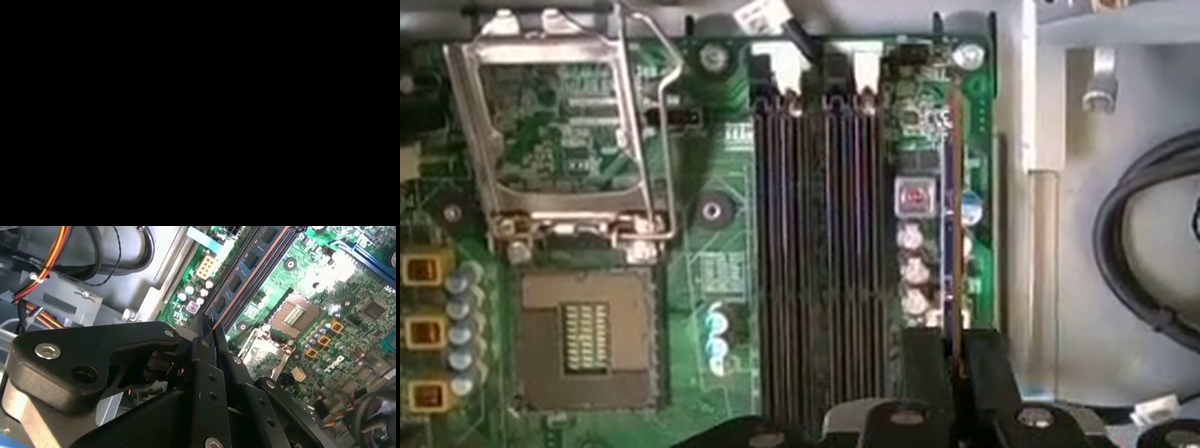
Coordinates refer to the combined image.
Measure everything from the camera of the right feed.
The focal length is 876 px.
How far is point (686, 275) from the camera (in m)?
0.25
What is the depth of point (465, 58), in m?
0.23
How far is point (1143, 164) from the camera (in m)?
0.26
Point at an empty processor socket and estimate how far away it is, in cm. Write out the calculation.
Pixel: (582, 330)
Edges: (517, 341), (654, 341)
Span in pixels = 654 - 517 = 137 px
Actual span ≈ 3.9 cm
Depth = focal length * actual span / span in pixels = 876 * 3.9 / 137 = 24.9 cm
